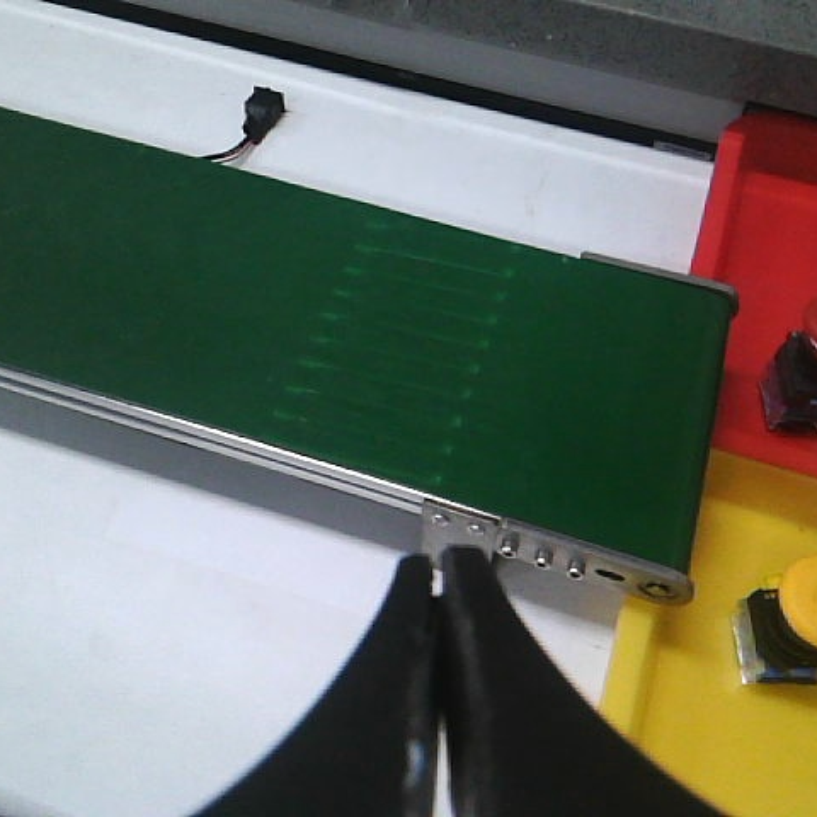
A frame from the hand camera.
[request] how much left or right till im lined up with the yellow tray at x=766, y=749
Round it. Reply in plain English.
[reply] Roughly 13 centimeters to the right.
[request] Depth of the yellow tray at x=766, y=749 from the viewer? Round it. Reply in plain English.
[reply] Around 36 centimeters.
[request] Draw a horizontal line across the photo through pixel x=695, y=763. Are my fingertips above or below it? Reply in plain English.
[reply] The fingertips appear above pixel x=695, y=763 in the photo.
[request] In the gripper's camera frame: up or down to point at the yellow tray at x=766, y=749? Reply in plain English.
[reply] Down, in the image.
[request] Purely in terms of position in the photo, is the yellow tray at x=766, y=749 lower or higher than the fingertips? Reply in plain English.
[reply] In the photo, the yellow tray at x=766, y=749 appears lower than the fingertips.
